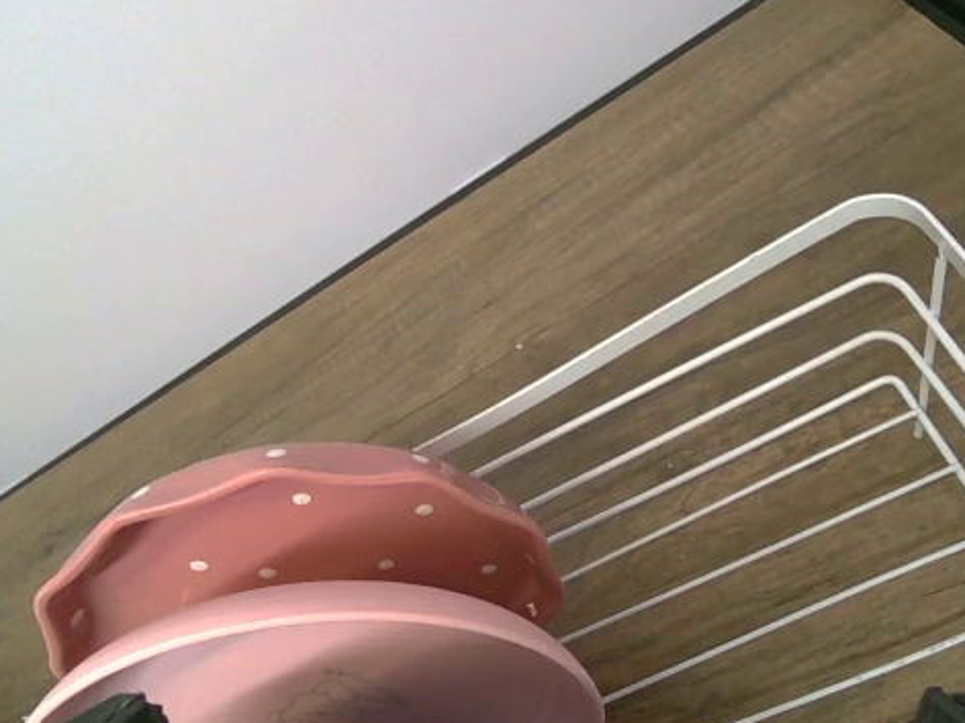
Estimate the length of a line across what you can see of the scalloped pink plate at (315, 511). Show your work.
Actual size: about 15.6 cm
Opposite edges: (58, 572), (532, 522)
Apparent size = sqrt((532 - 58)^2 + (572 - 522)^2) = 477 px
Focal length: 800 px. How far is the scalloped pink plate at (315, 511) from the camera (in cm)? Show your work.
Depth = focal length * actual size / apparent size = 800 * 15.6 / 477 = 26.2 cm
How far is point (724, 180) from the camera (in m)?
0.476
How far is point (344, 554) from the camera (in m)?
0.292
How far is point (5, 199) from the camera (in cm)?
54.2
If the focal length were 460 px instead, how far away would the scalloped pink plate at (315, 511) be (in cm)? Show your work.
Depth = focal length * actual size / apparent size = 460 * 15.6 / 477 = 15.0 cm
